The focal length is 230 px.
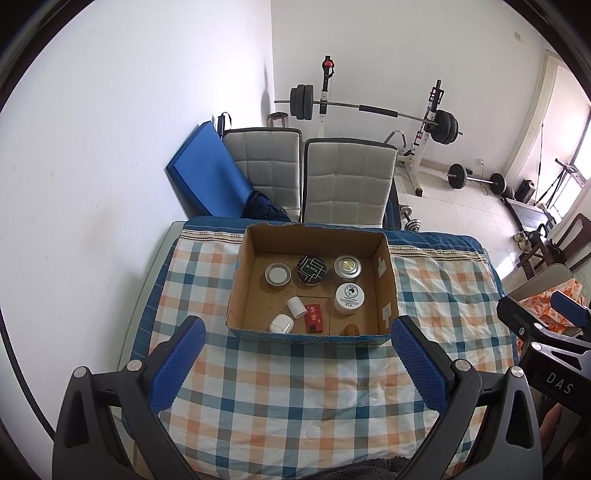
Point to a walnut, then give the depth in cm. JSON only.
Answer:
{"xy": [350, 329], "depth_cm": 46.8}

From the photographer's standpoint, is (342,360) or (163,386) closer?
(163,386)

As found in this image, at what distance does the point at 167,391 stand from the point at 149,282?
659 millimetres

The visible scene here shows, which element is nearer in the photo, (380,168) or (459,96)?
(380,168)

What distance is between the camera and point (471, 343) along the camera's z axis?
17.57 inches

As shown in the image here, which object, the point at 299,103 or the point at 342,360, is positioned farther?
the point at 299,103

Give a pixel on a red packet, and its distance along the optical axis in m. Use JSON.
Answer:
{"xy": [315, 318], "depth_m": 0.506}

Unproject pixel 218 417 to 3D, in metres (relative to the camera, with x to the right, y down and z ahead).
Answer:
(-0.166, 0.359, 0.370)

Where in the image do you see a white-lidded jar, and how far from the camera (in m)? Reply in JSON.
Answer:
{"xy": [348, 297], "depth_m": 0.501}

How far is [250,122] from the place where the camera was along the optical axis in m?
1.373

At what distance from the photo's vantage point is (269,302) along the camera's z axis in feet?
1.757

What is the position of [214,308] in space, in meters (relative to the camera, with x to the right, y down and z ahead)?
(-0.200, 0.142, 0.523)

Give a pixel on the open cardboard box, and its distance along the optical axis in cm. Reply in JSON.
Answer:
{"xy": [240, 292], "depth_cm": 48.5}

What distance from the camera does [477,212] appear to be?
1.849 metres

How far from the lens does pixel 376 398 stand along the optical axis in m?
0.396

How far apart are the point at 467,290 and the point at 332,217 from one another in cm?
70.4

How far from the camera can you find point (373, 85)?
5.204 feet

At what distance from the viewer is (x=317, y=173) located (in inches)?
35.96

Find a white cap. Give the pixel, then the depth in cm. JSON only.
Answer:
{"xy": [296, 307], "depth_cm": 50.0}

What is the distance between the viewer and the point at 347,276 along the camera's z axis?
51.7cm

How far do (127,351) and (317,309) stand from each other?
546mm

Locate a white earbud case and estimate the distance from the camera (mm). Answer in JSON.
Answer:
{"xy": [281, 324], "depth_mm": 480}

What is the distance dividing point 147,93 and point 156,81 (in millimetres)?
57
